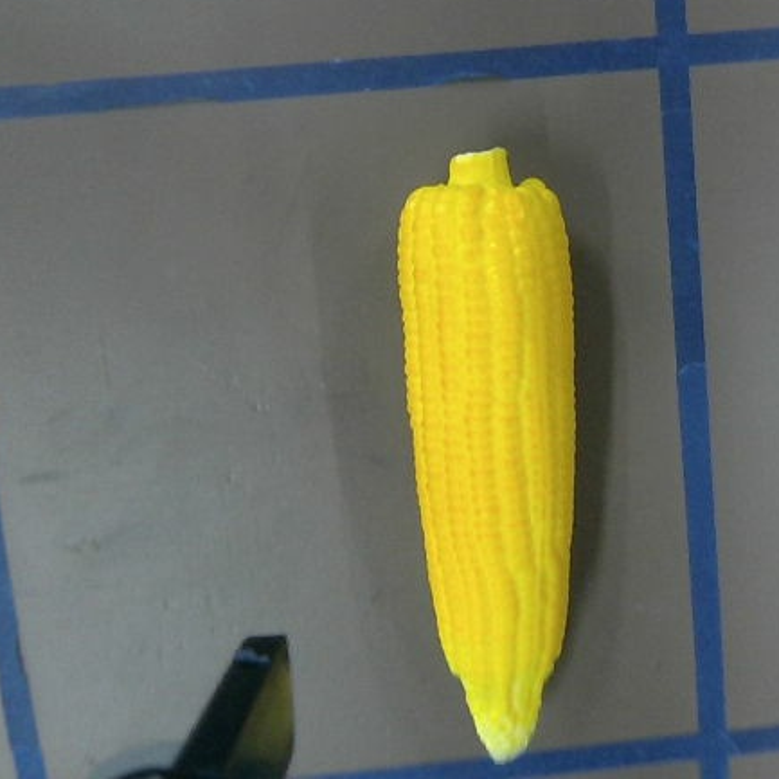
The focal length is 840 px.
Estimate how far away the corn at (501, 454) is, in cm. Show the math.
Physical span ~ 4.6 cm
Opposite edges: (414, 461), (572, 449)
Span in pixels = sqrt((572 - 414)**2 + (461 - 449)**2) = 158 px
Distance from the camera = focal length * physical span / span in pixels = 840 * 4.6 / 158 = 24.5 cm
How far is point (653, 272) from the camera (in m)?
0.272
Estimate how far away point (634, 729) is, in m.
0.293
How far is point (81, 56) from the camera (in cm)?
25.5
